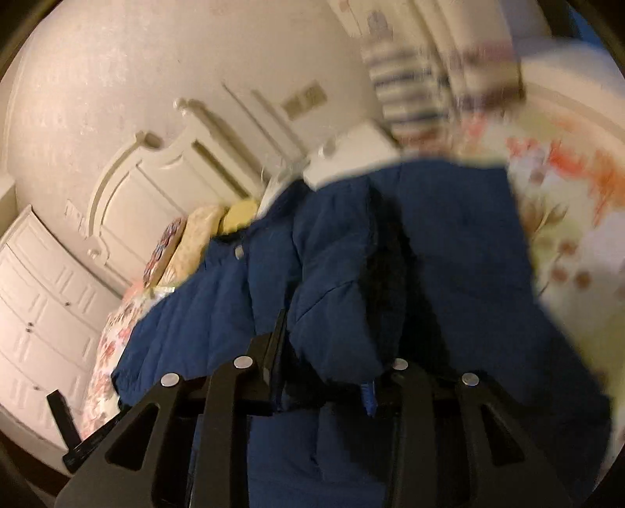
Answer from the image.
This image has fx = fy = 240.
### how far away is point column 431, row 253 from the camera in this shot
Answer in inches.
5.2 inches

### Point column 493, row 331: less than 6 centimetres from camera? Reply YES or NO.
NO

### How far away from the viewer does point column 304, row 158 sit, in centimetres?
93.1 centimetres

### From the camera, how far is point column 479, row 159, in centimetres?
18.2 centimetres

